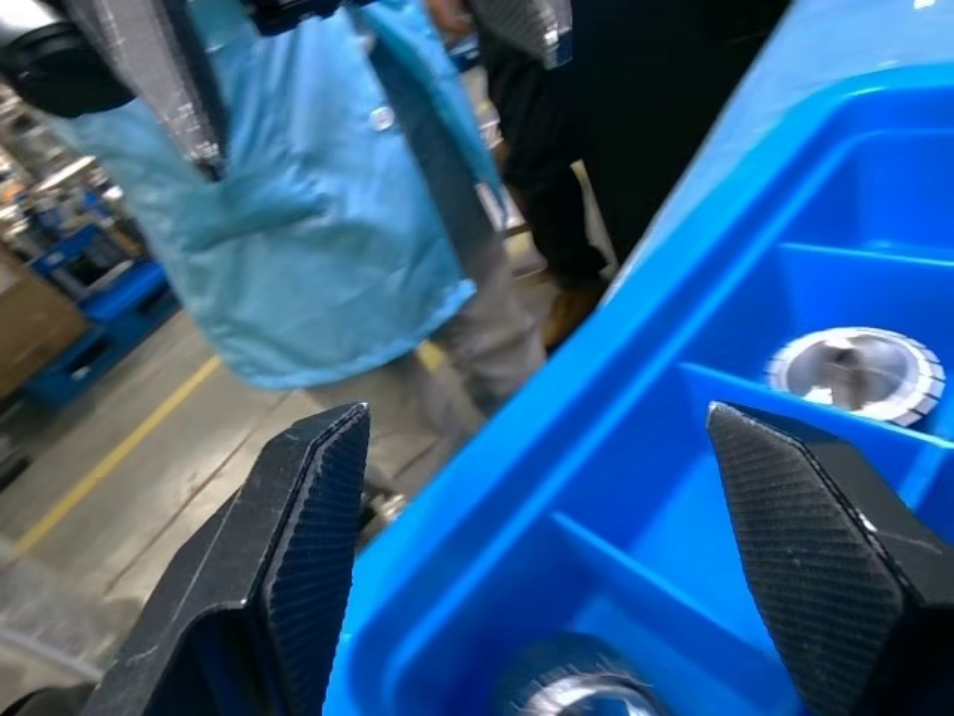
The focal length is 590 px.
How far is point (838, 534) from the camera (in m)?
0.068
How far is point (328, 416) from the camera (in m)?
0.093
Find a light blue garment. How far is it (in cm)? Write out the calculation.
Pixel: (313, 264)
Edge pixels: (167, 269), (455, 70)
Size in the image = √((455 - 167)² + (269 - 70)²) = 350 px
True size ≈ 34.4 cm
Depth = focal length · true size / size in the image = 590 · 34.4 / 350 = 58.0 cm
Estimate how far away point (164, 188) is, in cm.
47.6
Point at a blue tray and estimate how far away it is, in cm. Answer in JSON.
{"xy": [577, 518], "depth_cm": 13.9}
